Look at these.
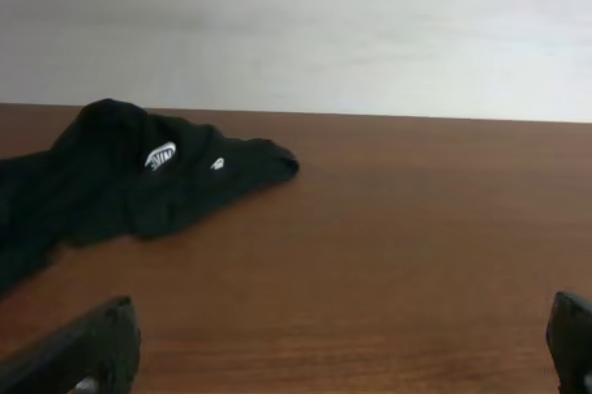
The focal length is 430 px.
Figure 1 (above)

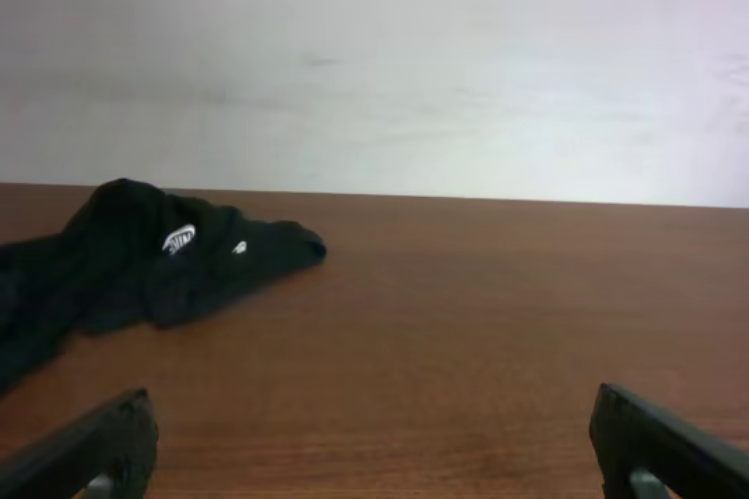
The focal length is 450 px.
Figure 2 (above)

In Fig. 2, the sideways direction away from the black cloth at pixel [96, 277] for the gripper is right.
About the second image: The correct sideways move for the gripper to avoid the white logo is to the right.
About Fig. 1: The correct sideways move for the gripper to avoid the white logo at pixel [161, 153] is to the right.
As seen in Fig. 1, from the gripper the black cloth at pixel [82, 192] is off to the left.
